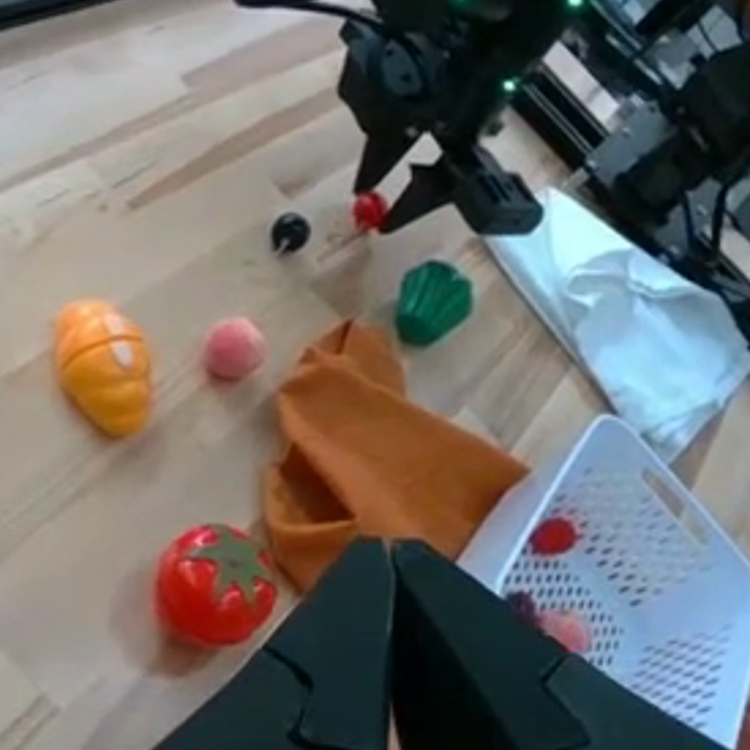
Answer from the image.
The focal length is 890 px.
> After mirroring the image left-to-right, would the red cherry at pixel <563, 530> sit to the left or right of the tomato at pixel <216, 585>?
left
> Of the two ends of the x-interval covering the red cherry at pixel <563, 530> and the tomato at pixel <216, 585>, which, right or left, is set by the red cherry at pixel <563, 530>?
right
